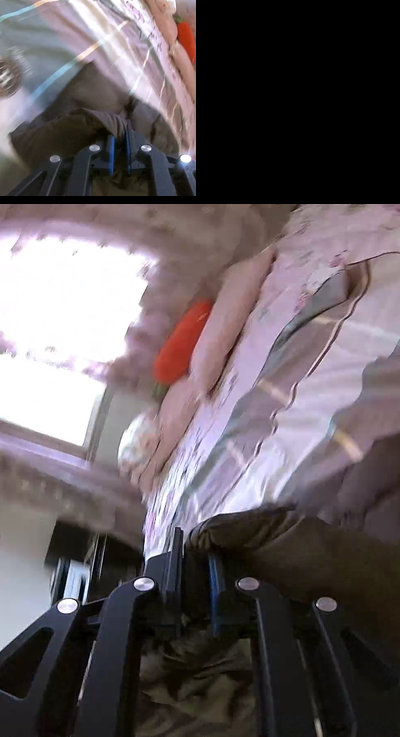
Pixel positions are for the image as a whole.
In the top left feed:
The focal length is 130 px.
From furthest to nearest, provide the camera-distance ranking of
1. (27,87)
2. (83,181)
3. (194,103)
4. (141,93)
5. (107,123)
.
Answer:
1. (194,103)
2. (141,93)
3. (27,87)
4. (107,123)
5. (83,181)

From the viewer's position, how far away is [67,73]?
306mm

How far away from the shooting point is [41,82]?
0.865 feet

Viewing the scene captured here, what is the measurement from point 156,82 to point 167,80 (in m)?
0.194

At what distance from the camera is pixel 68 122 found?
139 millimetres

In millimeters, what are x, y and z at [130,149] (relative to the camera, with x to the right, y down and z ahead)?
(21, 36, 81)

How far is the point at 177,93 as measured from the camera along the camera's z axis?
839 millimetres

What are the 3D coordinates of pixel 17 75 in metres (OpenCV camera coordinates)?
(-0.174, -0.044, 0.229)

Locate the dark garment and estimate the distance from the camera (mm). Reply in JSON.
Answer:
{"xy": [82, 125], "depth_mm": 132}

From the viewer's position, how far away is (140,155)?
74mm

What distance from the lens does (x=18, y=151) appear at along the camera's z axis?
0.156 m

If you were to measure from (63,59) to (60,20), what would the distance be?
0.125 meters

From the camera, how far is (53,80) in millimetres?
283

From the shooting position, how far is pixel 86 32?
14.10 inches

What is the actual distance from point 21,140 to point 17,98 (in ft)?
0.350

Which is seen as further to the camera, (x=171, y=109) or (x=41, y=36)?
(x=171, y=109)

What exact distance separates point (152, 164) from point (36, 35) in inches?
13.02

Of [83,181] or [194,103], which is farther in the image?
[194,103]
